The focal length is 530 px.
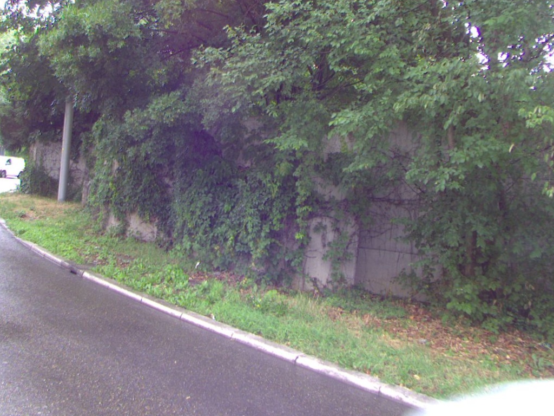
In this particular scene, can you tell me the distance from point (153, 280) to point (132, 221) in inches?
194

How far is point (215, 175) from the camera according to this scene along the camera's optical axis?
9.89 m

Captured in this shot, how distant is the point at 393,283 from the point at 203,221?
12.2 feet

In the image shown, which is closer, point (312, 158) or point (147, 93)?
point (312, 158)

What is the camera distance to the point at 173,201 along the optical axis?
34.8 ft

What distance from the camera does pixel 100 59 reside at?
27.9 ft

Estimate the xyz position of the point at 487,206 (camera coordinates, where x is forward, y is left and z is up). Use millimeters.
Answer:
(8577, -3158, 20)

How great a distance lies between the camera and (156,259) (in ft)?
34.2

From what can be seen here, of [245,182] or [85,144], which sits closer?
[245,182]

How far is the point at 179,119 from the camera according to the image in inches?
331

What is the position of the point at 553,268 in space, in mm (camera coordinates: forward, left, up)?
(8545, -4069, -862)

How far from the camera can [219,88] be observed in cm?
745

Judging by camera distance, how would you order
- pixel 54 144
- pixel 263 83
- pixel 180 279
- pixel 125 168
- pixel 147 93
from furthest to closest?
pixel 54 144
pixel 125 168
pixel 147 93
pixel 180 279
pixel 263 83

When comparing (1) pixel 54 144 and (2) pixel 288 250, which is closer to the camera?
(2) pixel 288 250

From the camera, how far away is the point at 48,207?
1855 centimetres

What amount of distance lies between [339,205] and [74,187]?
1762 centimetres

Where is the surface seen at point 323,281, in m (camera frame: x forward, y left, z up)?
(9.66, -0.79, -1.24)

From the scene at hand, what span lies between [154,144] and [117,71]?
1.59m

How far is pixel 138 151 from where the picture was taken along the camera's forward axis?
31.6ft

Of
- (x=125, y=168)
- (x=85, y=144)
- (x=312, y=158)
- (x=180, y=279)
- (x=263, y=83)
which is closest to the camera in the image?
(x=263, y=83)

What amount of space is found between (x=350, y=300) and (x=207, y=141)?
4.15 meters

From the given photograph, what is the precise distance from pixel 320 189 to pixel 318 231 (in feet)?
2.32

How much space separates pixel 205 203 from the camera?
989 cm
